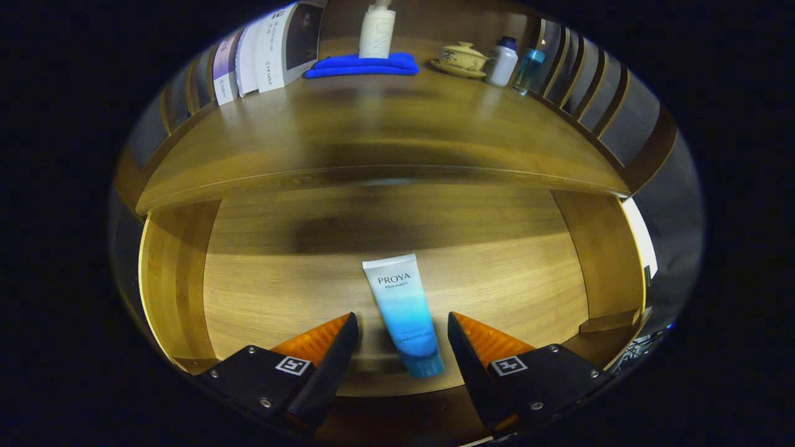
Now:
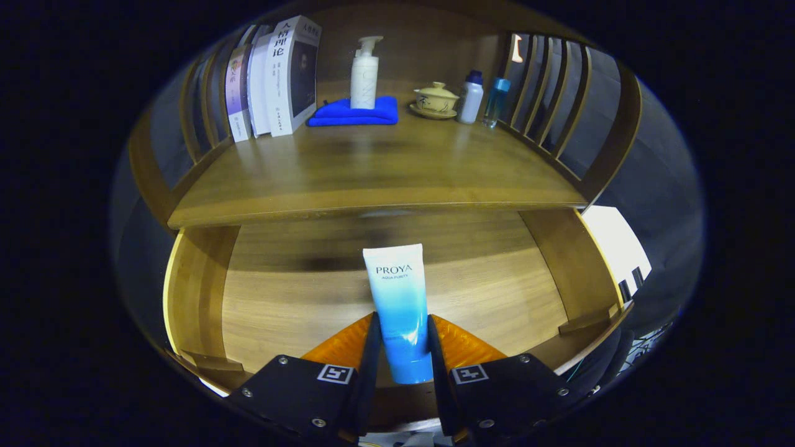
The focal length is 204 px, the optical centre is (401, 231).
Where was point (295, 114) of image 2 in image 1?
[290, 67]
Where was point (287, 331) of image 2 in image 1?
[276, 330]
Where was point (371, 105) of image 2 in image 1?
[385, 56]
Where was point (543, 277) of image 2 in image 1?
[572, 268]
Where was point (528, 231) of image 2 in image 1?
[560, 213]
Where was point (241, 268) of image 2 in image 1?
[221, 251]
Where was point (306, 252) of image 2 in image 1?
[298, 228]
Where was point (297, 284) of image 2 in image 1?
[286, 270]
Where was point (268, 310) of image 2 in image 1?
[252, 303]
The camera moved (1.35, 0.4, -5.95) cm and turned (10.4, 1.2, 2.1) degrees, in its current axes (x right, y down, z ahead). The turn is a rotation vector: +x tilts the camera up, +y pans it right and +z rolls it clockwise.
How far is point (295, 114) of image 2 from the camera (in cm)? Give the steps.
In image 1: (290, 67)
Lens distortion: too large to triangulate
Estimated depth ≈ 22.9 cm
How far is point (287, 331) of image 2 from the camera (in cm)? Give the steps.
In image 1: (276, 330)
Lens distortion: too large to triangulate
Estimated depth ≈ 17.6 cm
